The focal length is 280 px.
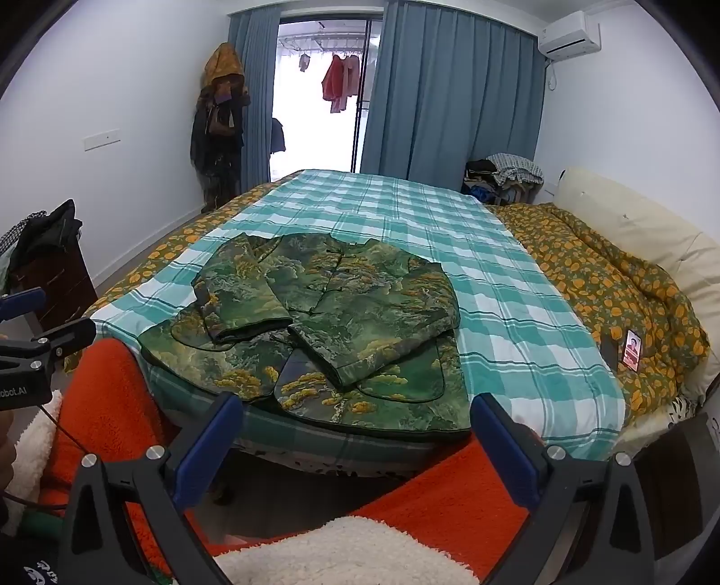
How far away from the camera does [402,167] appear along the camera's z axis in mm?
2390

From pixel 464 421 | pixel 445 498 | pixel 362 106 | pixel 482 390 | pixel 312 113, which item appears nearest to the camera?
pixel 445 498

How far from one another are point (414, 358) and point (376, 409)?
0.120 meters

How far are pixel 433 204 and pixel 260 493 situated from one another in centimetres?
155.8

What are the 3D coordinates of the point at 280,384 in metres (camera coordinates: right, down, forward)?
(-0.104, 0.102, 0.363)

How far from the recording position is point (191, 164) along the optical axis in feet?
6.805

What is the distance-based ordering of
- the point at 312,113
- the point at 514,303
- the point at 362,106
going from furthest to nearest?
the point at 312,113 → the point at 362,106 → the point at 514,303

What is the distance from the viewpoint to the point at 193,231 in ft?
2.709

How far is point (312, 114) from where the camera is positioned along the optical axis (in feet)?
10.028

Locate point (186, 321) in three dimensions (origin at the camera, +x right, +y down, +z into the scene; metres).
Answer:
(-0.316, 0.020, 0.448)

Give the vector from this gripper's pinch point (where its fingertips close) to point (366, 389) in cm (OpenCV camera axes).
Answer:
(1.4, 7.4, 25.0)

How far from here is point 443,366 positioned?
0.430 meters

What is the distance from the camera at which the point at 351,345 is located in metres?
0.421

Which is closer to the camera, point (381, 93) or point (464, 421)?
point (464, 421)

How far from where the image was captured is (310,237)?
790mm

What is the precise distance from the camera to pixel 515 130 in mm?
2004

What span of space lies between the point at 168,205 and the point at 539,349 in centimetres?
279.5

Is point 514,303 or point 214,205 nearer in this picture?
point 514,303

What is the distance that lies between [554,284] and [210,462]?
109.4cm

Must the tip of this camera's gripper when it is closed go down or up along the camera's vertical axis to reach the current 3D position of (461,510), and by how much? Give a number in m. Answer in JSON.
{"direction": "down", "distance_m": 0.161}

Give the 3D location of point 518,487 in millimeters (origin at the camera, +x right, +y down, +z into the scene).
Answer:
(54, 59, 66)

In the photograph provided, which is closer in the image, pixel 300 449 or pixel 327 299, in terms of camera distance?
pixel 300 449

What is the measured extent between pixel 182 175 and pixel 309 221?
6.681 ft

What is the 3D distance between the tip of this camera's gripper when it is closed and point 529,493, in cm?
9.0

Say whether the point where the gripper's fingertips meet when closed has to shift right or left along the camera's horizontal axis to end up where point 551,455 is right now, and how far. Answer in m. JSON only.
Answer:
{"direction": "right", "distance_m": 0.061}

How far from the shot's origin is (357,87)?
269.2 centimetres

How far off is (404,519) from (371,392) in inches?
7.46
